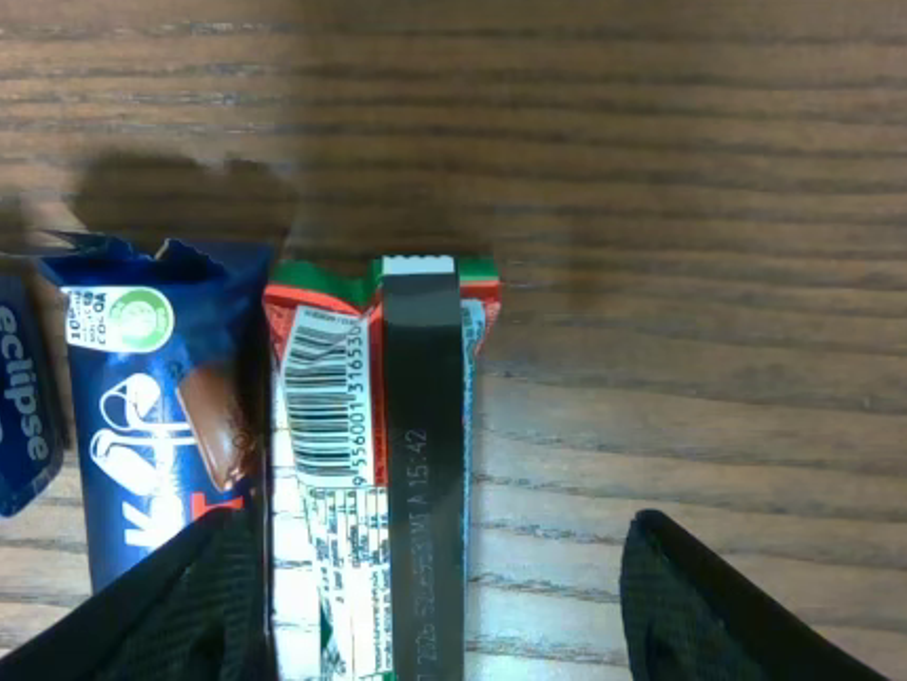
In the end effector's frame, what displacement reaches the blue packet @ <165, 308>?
0.041 m to the left / 0.025 m up / 0.024 m forward

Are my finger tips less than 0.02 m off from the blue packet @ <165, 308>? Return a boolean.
false

